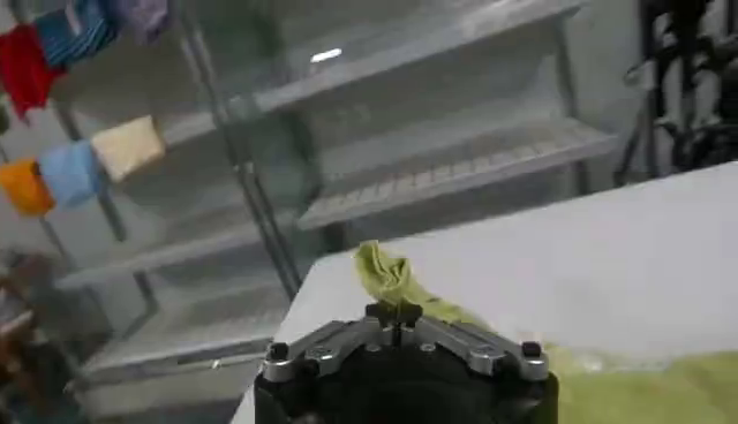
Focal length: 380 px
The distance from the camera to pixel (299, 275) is 1.1 m.
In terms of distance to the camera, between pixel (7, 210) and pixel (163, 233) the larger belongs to pixel (7, 210).
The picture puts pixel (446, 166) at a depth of 1.2 m.
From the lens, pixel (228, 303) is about 1.6 m away.
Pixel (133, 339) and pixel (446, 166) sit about 1.5 m from each other.
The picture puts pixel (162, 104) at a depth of 1.5 m.
